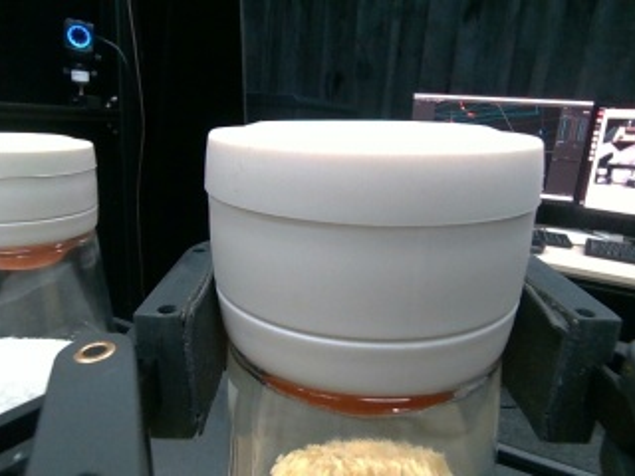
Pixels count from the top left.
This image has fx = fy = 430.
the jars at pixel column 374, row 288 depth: 63mm
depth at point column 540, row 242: 1439mm
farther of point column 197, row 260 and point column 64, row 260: point column 64, row 260
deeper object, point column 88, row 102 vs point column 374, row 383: point column 88, row 102
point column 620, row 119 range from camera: 1500mm
